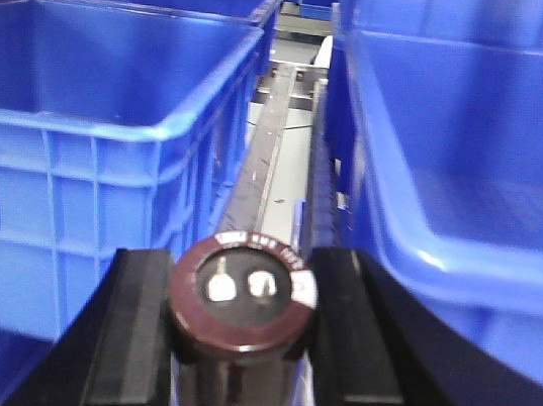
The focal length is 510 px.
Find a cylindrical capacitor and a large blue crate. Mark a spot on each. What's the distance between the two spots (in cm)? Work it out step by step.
Cylindrical capacitor: pixel (243, 291), depth ≈ 9.2 cm
Large blue crate: pixel (81, 127), depth ≈ 25.7 cm
Gap in the image plane ≈ 8.9 cm
Depth gap = 25.7 - 9.2 = 16.5 cm
Distance = √(gap in the image plane² + depth gap²) = √(8.9² + 16.5²) = 18.7 cm
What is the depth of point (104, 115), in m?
0.709
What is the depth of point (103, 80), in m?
0.687
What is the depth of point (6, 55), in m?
0.613
